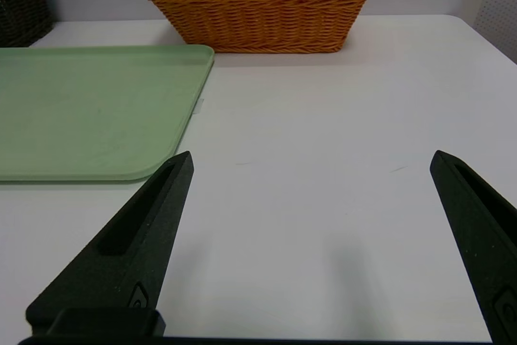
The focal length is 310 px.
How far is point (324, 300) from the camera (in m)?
0.177
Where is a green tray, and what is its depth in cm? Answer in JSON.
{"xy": [84, 108], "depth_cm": 33.3}
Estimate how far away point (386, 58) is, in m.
0.429
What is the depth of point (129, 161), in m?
0.269
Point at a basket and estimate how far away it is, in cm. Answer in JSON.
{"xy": [233, 25], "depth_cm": 40.8}
